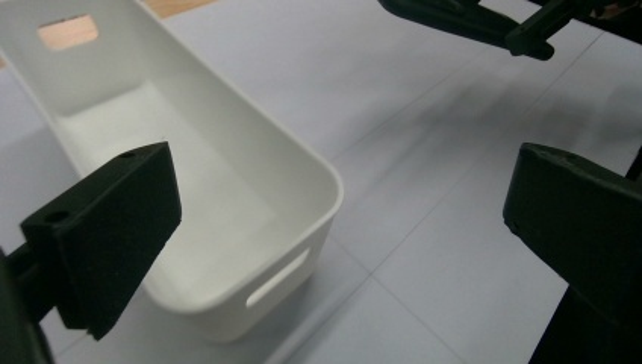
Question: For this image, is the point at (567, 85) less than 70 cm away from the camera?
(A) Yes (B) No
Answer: (A) Yes

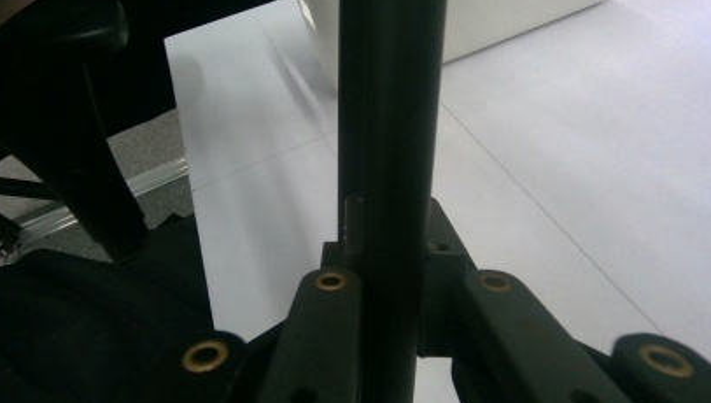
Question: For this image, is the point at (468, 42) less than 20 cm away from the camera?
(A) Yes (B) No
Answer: (B) No

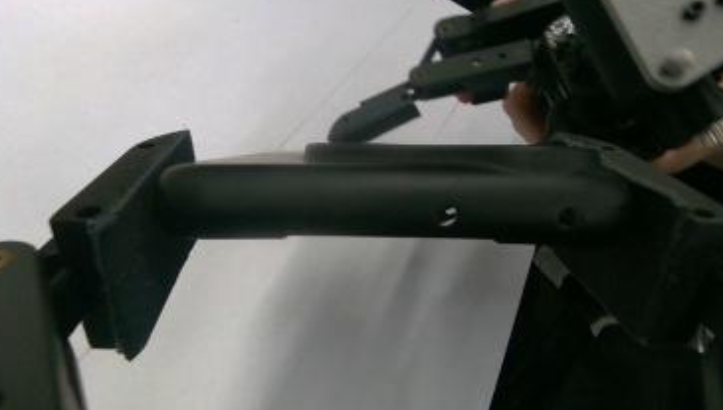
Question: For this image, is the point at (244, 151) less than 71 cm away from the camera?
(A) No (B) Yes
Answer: (B) Yes

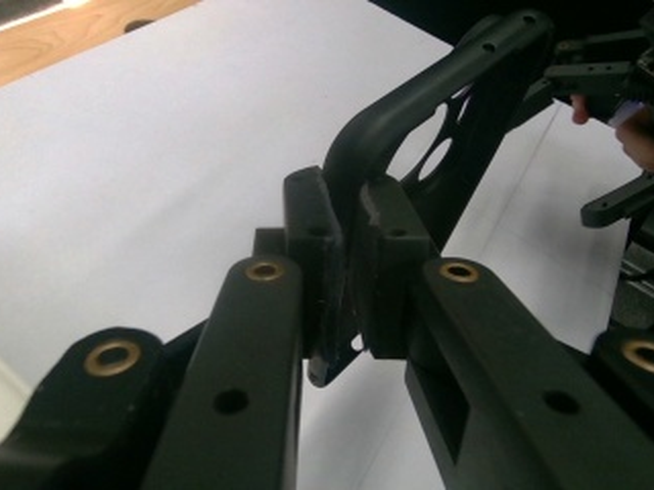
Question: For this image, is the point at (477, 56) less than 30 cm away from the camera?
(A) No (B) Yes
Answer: (B) Yes

